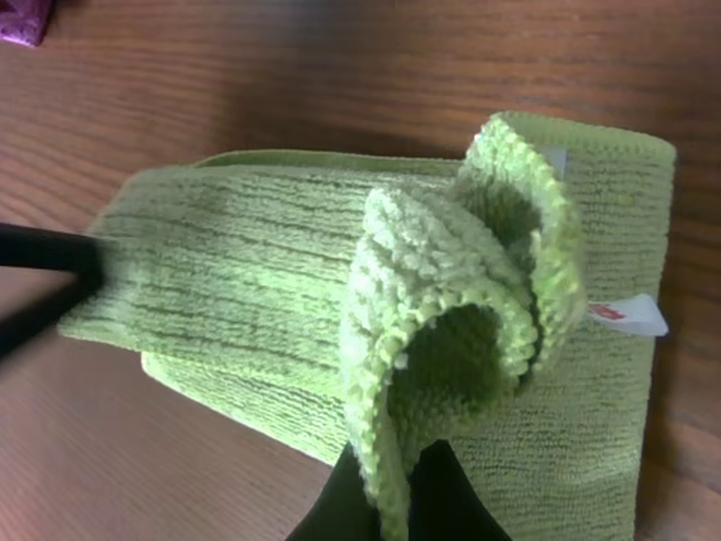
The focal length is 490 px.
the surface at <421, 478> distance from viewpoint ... 3 in
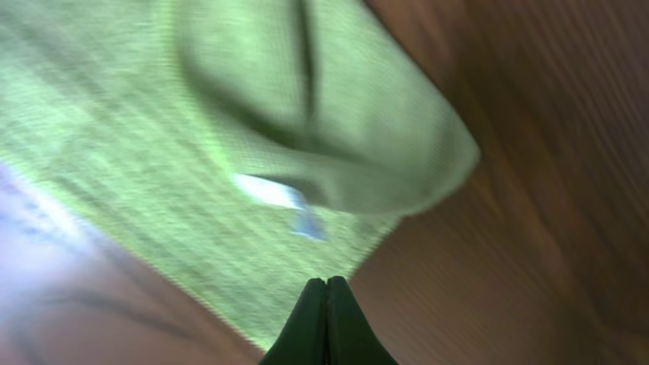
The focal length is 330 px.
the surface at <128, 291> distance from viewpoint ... 7 in
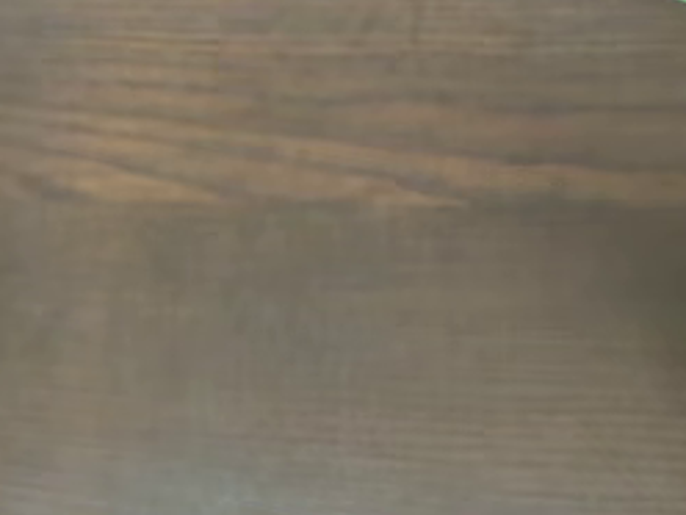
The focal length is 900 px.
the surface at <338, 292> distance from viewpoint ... 15 in
